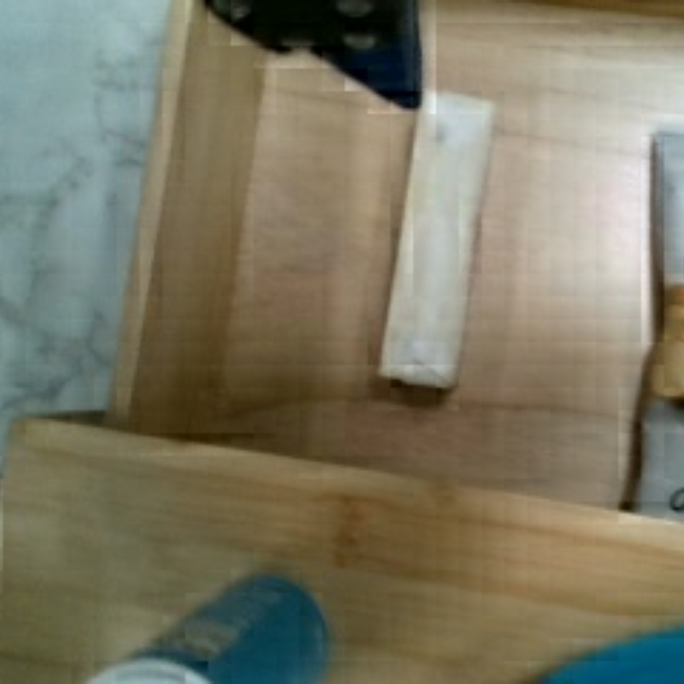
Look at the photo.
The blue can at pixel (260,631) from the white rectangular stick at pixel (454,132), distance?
20.5 cm.
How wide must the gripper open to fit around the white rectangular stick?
2.9 cm.
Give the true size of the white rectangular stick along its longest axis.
11.7 cm.
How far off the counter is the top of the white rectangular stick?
6.1 cm.
